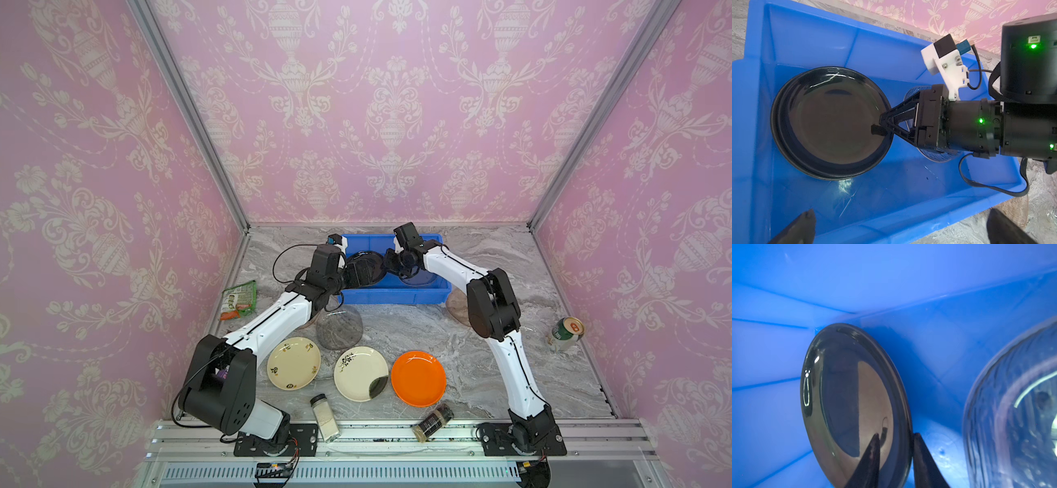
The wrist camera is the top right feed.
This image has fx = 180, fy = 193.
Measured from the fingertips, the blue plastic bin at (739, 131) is 0.131 m away.
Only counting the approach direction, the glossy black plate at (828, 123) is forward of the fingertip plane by 0.146 m.
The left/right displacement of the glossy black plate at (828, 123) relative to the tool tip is 0.093 m left.
